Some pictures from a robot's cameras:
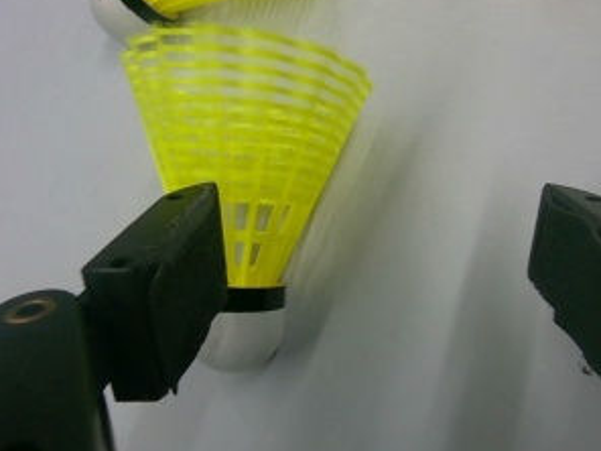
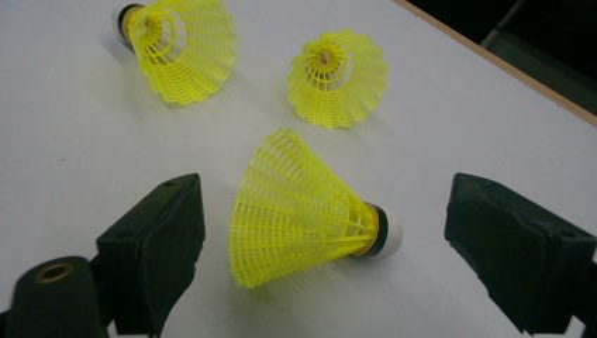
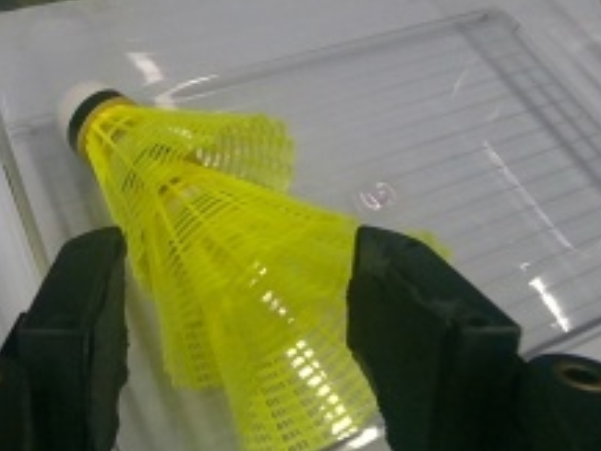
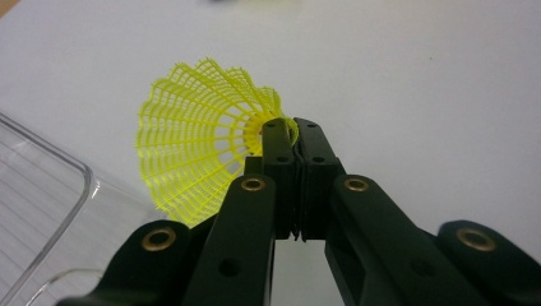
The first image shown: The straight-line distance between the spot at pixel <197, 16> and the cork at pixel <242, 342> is 0.130 metres.
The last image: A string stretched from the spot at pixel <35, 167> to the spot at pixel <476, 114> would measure 0.303 metres.
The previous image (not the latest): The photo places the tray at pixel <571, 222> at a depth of 0.261 metres.
